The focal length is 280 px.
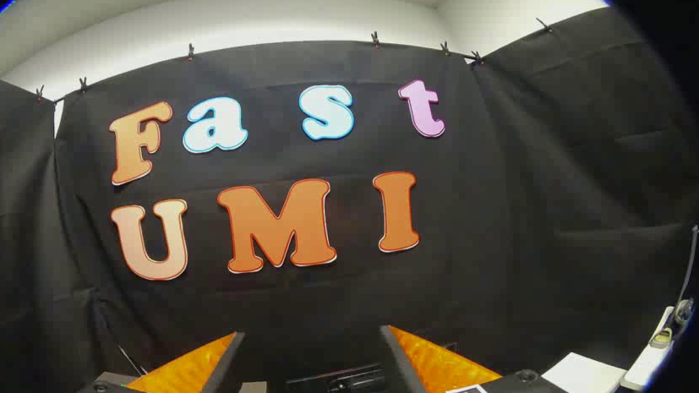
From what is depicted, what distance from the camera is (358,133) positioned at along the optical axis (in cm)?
100.3

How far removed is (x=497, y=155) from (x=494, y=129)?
15.4 cm

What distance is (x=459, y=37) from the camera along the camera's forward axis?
4.150 ft

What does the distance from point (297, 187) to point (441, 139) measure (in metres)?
0.633

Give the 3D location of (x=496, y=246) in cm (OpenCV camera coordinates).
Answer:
(66.9, 23.3, 110.2)

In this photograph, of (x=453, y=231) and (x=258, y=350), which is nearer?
(x=258, y=350)

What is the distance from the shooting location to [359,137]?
3.290 ft

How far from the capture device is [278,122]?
0.942 meters

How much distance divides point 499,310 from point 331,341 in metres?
0.808

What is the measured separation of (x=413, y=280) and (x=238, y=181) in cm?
76.9

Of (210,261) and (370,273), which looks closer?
(210,261)

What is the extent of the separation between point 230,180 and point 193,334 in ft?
2.325

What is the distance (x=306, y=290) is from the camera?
0.912 meters

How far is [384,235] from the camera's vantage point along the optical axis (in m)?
0.992

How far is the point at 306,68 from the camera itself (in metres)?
0.989

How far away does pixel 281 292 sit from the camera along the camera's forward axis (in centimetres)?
89.3

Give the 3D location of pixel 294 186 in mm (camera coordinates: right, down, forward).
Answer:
(-186, -41, 932)

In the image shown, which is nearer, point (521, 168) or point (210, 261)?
point (210, 261)

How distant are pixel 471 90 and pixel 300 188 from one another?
99.9cm

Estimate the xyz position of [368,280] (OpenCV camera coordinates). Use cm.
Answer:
(7.4, 34.5, 96.3)

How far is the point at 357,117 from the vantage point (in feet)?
3.313
